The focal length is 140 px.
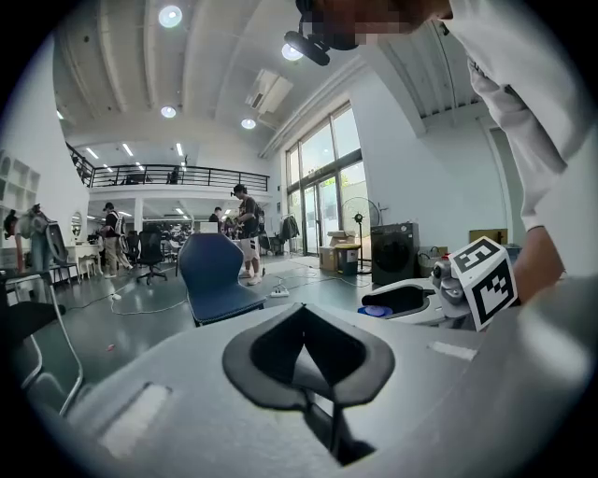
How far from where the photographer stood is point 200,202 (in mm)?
4723

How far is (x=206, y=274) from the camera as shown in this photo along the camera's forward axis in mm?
796

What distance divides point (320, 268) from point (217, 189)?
454.6cm

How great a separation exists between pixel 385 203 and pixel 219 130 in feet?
21.77

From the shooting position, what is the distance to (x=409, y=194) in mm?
1987

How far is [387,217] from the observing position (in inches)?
92.53

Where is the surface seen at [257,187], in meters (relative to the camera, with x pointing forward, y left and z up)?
(5.788, 1.884, 2.159)

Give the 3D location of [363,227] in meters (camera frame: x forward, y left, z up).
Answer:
(2.995, -1.406, 0.213)

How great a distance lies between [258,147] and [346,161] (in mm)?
4475

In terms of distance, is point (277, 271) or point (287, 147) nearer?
point (277, 271)

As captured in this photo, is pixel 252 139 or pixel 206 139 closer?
pixel 206 139

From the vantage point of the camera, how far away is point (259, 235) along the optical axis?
7.577 ft

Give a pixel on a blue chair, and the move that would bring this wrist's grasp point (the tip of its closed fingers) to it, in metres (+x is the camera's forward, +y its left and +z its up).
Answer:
(216, 275), offset (0.737, 0.575, -0.209)

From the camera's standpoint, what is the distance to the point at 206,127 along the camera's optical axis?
4.26 m

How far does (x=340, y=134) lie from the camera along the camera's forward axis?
3.34m

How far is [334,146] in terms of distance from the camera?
3.46 metres

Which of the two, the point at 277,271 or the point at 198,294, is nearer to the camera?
the point at 198,294

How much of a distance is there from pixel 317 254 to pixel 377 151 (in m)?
3.23
